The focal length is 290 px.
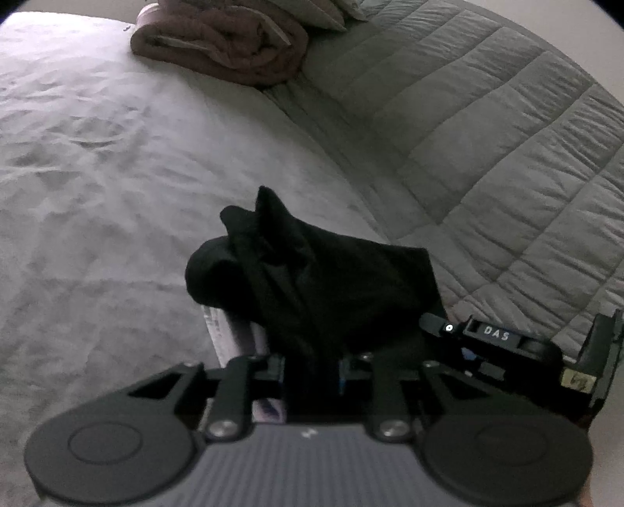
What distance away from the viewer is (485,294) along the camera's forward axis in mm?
399

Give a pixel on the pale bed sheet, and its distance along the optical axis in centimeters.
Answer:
(97, 195), 19.5 centimeters

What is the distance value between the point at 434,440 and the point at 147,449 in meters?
0.061

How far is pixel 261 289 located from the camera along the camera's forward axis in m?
0.155

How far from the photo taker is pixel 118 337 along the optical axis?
144mm

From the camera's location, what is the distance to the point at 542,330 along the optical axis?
342mm

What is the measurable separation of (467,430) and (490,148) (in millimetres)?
544

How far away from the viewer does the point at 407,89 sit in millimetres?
537

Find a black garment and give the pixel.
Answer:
(320, 281)

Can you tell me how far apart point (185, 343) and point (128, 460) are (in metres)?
0.135

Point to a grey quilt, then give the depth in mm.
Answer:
[487,136], 428 mm

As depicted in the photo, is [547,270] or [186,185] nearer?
[186,185]

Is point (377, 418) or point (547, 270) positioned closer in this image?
point (377, 418)

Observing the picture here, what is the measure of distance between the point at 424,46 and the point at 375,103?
0.246 meters

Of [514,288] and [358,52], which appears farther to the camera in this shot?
[358,52]

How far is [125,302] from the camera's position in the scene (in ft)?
0.528

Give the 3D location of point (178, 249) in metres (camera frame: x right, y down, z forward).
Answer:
(-0.104, -0.021, 0.217)

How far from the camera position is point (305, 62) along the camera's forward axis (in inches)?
29.02

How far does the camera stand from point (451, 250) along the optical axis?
1.460 ft

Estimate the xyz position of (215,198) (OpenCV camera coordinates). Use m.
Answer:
(-0.098, -0.081, 0.288)
